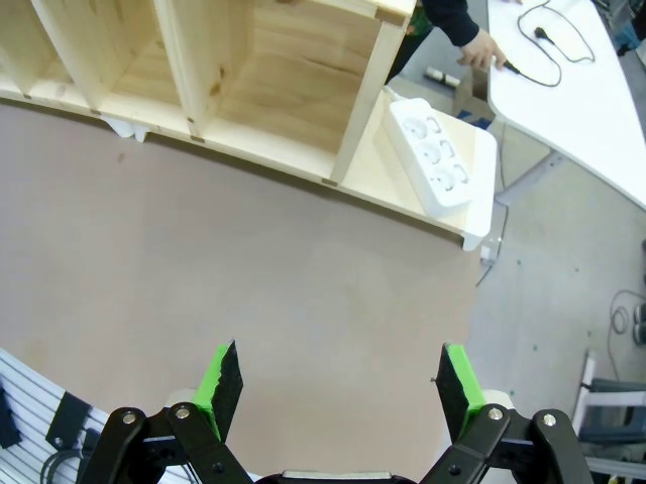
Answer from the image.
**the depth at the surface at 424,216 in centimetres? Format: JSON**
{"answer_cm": 49.6}

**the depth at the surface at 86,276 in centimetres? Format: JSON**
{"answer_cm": 45.0}

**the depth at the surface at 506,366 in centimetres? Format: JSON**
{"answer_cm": 143.9}

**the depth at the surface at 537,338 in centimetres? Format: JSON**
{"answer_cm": 150.3}

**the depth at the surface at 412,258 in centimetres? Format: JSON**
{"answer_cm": 52.8}

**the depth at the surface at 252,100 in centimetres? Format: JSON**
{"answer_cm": 48.6}

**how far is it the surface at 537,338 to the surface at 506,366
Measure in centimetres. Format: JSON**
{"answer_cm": 23.4}

